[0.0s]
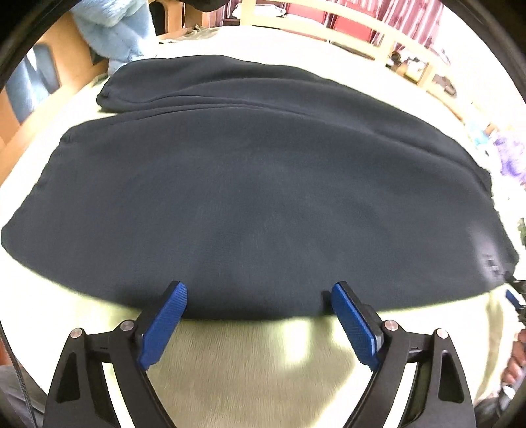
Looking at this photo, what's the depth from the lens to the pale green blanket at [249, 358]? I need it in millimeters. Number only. 104
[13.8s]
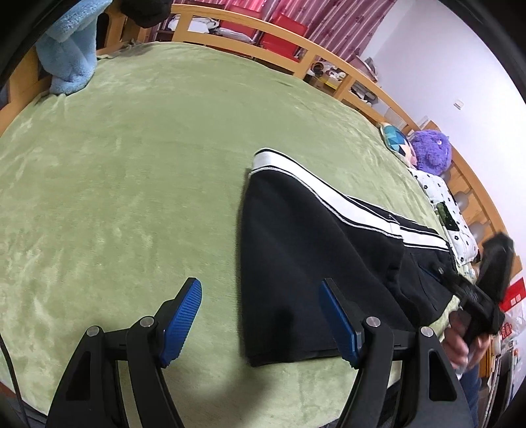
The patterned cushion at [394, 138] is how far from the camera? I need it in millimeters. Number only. 923
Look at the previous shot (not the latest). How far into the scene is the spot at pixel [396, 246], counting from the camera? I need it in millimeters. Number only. 147
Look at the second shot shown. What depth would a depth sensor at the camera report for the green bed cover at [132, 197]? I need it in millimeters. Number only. 191
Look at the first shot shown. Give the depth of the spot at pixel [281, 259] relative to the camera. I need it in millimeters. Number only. 133
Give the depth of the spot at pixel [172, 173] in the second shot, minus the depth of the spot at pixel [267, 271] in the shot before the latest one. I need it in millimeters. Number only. 103
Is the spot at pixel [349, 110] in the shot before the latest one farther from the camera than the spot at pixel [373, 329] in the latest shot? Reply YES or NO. YES
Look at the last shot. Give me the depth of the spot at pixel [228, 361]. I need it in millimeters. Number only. 147
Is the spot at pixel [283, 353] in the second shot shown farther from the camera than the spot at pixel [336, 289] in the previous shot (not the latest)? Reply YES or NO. YES
